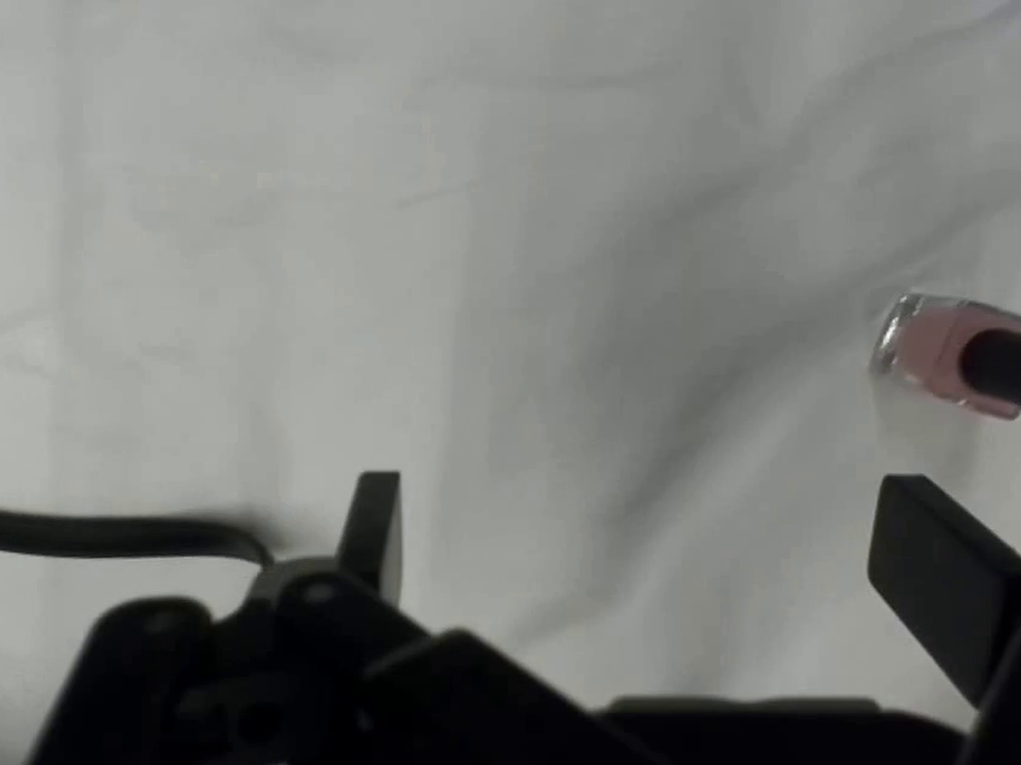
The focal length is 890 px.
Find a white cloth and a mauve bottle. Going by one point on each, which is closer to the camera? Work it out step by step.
White cloth: at (204, 226), depth: about 29.3 cm
Mauve bottle: at (966, 349), depth: about 23.6 cm
Comparison: 23.6 < 29.3
Closer to the camera: mauve bottle
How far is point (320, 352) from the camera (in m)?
0.296
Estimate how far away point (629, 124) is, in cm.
27.7
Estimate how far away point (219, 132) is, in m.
0.289
